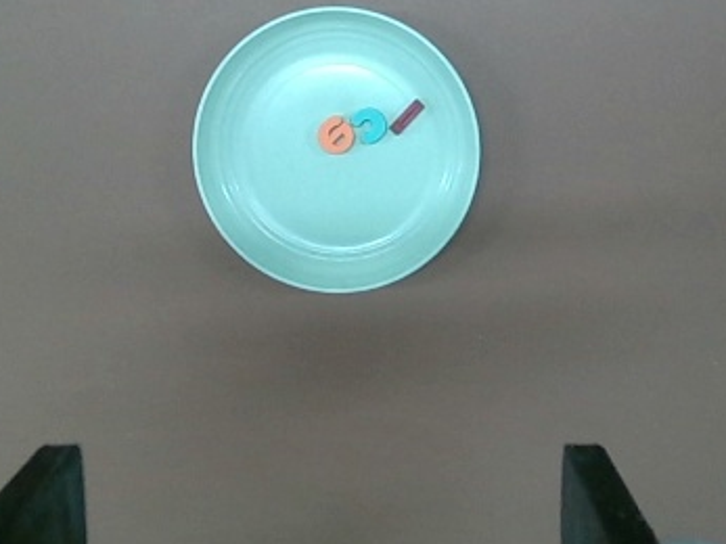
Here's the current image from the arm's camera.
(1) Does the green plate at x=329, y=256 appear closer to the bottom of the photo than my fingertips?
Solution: No.
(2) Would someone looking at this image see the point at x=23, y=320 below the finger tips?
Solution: No.
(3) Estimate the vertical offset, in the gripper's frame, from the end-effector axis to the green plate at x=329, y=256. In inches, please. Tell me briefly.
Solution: It's 1.8 inches down.
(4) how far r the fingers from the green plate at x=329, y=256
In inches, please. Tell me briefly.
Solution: That's about 16.4 inches.
